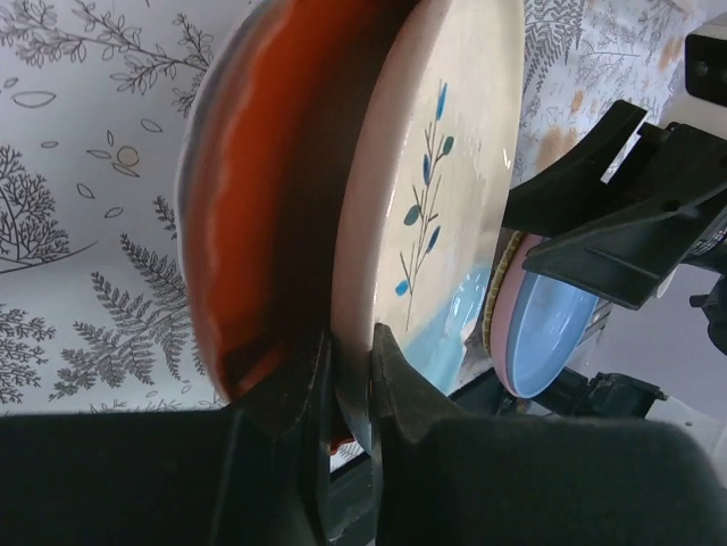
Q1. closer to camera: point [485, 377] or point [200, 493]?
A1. Point [200, 493] is closer to the camera.

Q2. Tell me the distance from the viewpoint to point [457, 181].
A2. Estimated at 7.5 inches.

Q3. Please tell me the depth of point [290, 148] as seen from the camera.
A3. Its depth is about 4.6 inches.

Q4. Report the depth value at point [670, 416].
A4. Point [670, 416] sits about 19.0 inches away.

